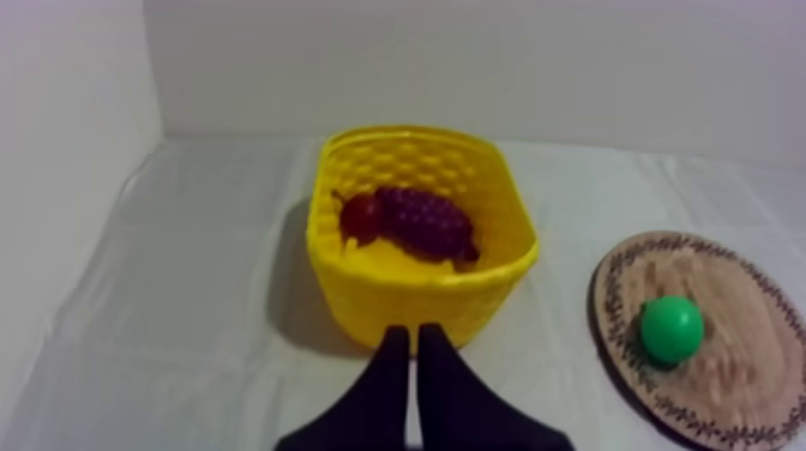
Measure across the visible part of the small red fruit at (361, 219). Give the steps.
Real size: about 5.7 cm
Opposite edges: (361, 194), (361, 246)
Size in pixels = 246 - 194 = 52 px
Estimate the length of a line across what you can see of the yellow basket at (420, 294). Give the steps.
Real size: about 18.7 cm
Opposite edges: (307, 239), (537, 239)
Size in pixels = 537 - 307 = 230 px
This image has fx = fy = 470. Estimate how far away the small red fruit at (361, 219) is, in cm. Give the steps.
Distance = focal length * real size / size in pixels = 470 * 5.7 / 52 = 51.5 cm
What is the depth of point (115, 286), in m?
0.457
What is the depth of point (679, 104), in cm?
70.6
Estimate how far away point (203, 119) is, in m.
0.705
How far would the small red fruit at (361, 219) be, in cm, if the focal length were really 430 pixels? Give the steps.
Distance = focal length * real size / size in pixels = 430 * 5.7 / 52 = 47.1 cm
